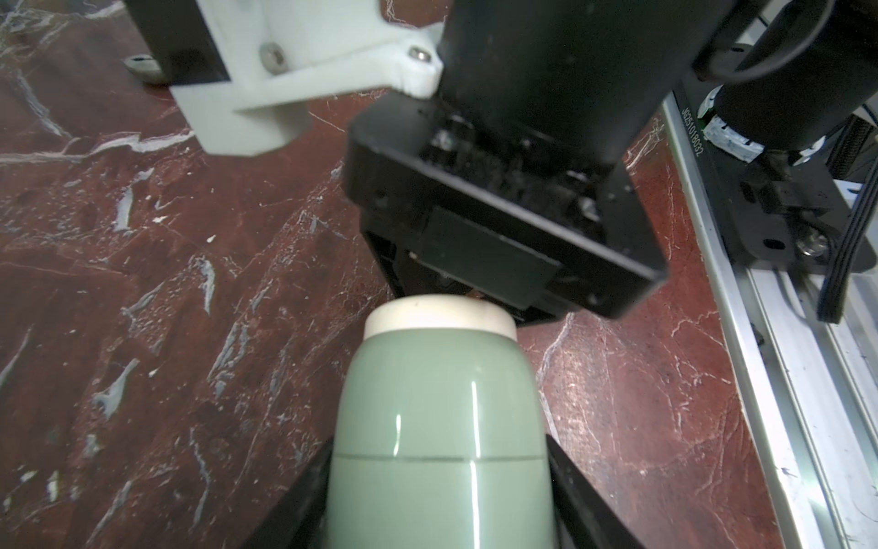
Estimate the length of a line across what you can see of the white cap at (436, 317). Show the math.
True span ≈ 4.1 cm
Edges: (368, 317), (512, 317)
Span in the image = 512 − 368 = 144 px
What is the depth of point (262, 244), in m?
0.19
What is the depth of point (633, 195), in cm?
7.3
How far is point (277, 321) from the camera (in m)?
0.17
